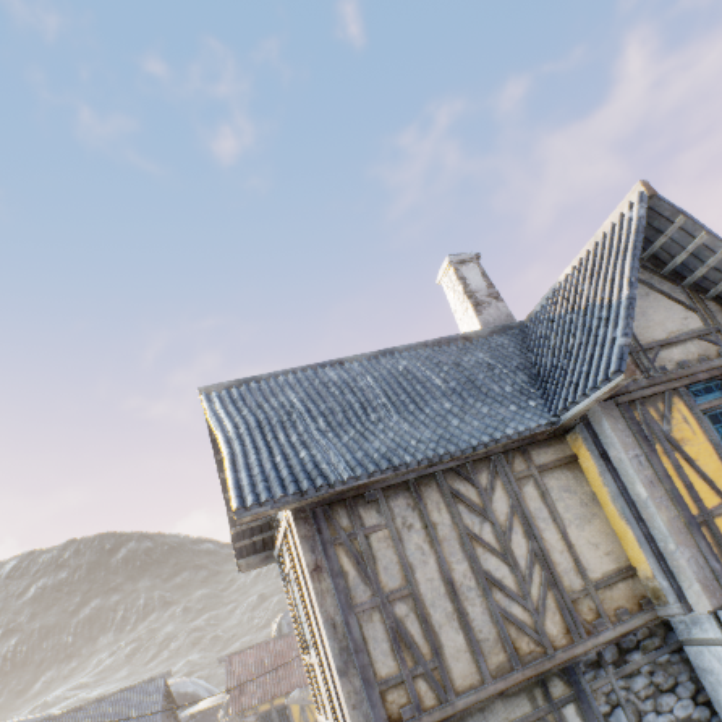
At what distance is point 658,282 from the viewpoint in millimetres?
9196

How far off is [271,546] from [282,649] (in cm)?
2362

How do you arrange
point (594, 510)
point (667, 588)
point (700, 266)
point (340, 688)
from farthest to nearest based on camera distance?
point (700, 266) → point (594, 510) → point (667, 588) → point (340, 688)

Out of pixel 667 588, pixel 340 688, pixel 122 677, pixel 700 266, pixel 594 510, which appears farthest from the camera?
pixel 122 677

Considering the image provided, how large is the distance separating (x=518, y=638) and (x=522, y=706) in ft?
3.37

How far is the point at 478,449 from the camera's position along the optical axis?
24.1 feet

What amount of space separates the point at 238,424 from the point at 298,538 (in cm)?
247

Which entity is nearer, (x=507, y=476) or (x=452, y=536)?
(x=452, y=536)

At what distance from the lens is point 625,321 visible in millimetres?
7009

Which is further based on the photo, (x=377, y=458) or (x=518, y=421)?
(x=518, y=421)

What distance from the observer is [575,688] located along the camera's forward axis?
6.96 m

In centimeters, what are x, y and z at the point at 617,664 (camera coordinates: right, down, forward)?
(373, 444, 726)

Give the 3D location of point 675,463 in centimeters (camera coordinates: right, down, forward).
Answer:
(454, 152, 735)

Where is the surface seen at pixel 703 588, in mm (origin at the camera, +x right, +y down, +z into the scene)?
(4444, 2983, 6531)

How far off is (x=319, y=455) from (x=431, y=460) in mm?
1581

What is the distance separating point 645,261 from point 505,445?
4421 millimetres

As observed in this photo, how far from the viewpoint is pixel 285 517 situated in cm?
723

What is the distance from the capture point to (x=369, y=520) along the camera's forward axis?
23.1 ft

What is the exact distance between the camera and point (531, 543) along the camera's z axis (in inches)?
287

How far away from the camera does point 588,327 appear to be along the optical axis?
27.0 ft

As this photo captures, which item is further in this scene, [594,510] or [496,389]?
[496,389]

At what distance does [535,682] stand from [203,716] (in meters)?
40.5

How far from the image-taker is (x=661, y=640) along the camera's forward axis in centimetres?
755
